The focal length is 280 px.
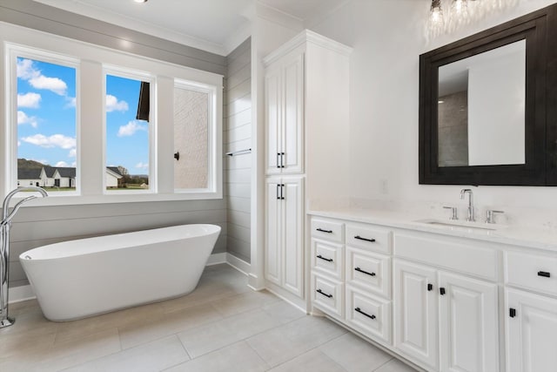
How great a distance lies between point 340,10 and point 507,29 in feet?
5.24

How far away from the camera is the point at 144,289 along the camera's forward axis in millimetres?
2586

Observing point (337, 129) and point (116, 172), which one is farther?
point (116, 172)

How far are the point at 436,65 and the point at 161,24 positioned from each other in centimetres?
302

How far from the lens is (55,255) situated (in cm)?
257

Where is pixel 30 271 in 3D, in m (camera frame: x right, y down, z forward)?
(-1.87, 0.64, 2.11)

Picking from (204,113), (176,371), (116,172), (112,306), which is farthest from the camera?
(204,113)

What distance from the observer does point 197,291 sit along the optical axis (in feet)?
9.67

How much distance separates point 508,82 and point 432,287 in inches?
52.5

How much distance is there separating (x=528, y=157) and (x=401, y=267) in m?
0.98

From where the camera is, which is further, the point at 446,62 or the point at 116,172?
the point at 116,172

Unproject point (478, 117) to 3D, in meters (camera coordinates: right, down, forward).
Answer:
(1.32, -0.45, 1.85)

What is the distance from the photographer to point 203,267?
9.63 ft

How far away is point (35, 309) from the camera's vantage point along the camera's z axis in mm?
2512

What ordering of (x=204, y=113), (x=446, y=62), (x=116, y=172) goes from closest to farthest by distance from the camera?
(x=446, y=62) < (x=116, y=172) < (x=204, y=113)

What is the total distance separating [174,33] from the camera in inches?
137

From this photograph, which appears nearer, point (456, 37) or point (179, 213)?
point (456, 37)

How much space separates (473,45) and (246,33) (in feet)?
7.99

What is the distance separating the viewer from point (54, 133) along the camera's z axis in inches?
116

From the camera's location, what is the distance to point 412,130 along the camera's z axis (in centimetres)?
223

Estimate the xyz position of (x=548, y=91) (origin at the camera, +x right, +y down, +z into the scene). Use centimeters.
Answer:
(151, -53, 157)

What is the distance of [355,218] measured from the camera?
6.63 feet

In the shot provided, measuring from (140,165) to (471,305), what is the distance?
3.48 m
